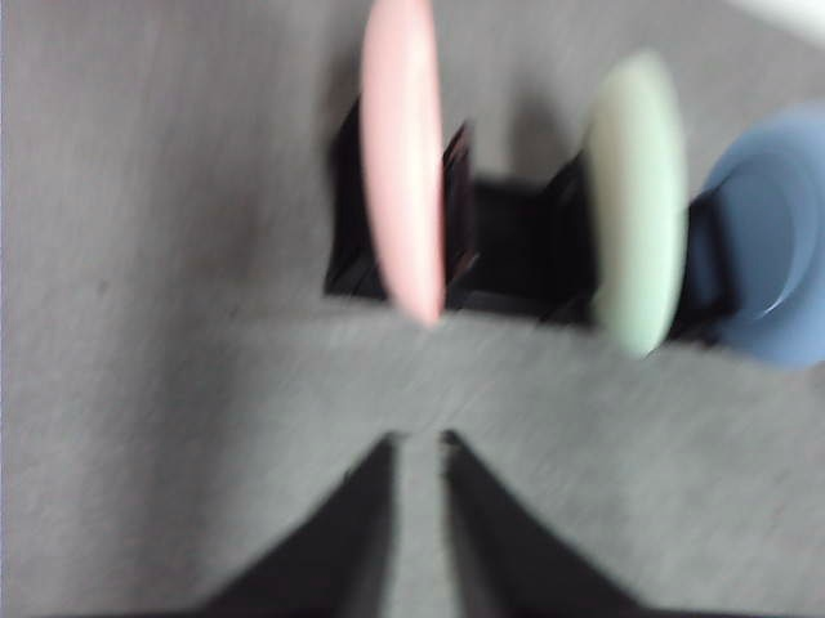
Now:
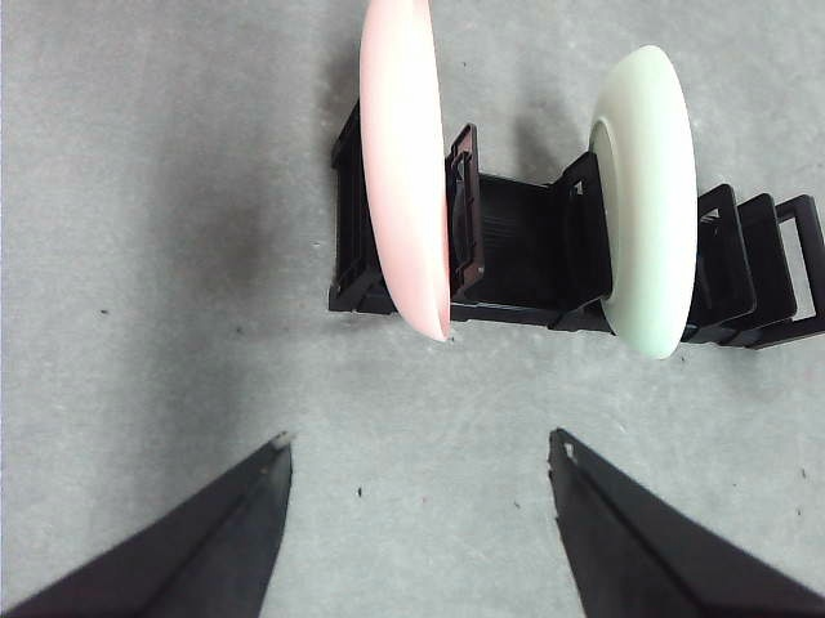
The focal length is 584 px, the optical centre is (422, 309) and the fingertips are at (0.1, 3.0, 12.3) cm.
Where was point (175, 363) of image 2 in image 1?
[171, 338]
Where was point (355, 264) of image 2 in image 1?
[350, 251]
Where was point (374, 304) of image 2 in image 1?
[369, 290]
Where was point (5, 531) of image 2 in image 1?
out of view
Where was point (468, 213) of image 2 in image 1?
[463, 206]
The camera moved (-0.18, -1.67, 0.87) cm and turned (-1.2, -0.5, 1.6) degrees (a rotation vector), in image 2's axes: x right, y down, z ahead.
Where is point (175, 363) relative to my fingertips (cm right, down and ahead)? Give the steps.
Match in image 1: (171, 338)
Lens distortion: small
With the camera's turn undone = (171, 338) rotated by (1.2, 0.5, -1.6) degrees = (178, 333)
Disparity in y = 333 − 363 = -30 px
Pixels from centre = 333 − 309 = 24 px
Depth = (focal length × move down − pixels from centre × move ahead) ÷ disparity = (584 × (-1.67) − 24 × 0.87) ÷ (-30) = (-975.28 − 20.88) ÷ (-30) = -996.16 ÷ (-30) = 33.2 cm
Right of the camera = (x − centre x) × depth ÷ focal length = (175 − 422) × 33.2 ÷ 584 = -14.0 cm
Down from the camera = (y − centre y) × depth ÷ focal length = (363 − 309) × 33.2 ÷ 584 = 3.1 cm
From the fingertips = (right, down, depth) − fingertips = (-14.0, 3.1, 33.2) − (0.1, 3.0, 12.3) = (-14.1, 0.1, 20.9) cm
Between the fingers? no
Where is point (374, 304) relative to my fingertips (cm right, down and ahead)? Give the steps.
Match in image 1: (369, 290)
Lens distortion: small
With the camera's turn undone = (369, 290) rotated by (1.2, 0.5, -1.6) degrees = (373, 279)
Disparity in y = 279 − 304 = -25 px
Pixels from centre = 279 − 309 = -30 px
Depth = (focal length × move down − pixels from centre × move ahead) ÷ disparity = (584 × (-1.67) − (-30) × 0.87) ÷ (-25) = (-975.28 − (-26.1)) ÷ (-25) = -949.18 ÷ (-25) = 38.0 cm
Right of the camera = (x − centre x) × depth ÷ focal length = (374 − 422) × 38.0 ÷ 584 = -3.1 cm
Down from the camera = (y − centre y) × depth ÷ focal length = (304 − 309) × 38.0 ÷ 584 = -0.3 cm
From the fingertips = (right, down, depth) − fingertips = (-3.1, -0.3, 38.0) − (0.1, 3.0, 12.3) = (-3.2, -3.3, 25.7) cm
Between the fingers? no
